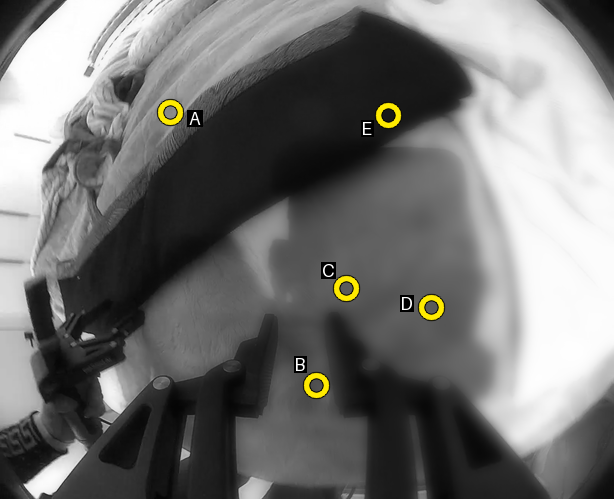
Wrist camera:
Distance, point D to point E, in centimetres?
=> 9.3 cm.
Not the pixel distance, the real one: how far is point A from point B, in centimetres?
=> 31.0 cm.
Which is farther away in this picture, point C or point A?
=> Point A.
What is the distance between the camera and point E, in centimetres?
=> 9.5 cm.
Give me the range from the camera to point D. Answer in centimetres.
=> 8.9 cm.
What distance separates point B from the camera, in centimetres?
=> 10.6 cm.
